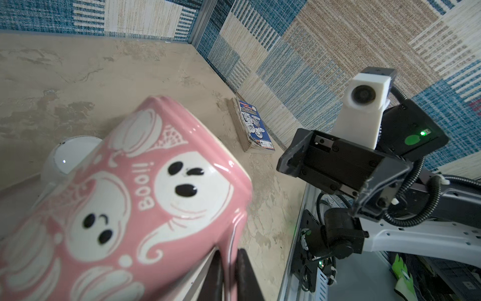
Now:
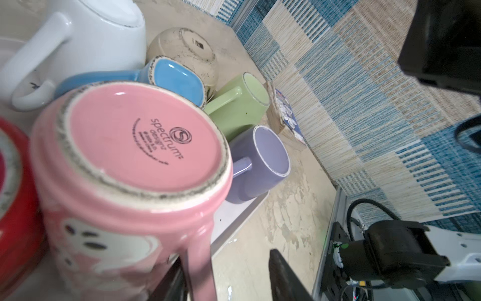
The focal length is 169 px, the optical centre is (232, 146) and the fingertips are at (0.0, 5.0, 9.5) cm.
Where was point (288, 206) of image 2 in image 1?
[260, 214]
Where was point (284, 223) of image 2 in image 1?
[257, 231]
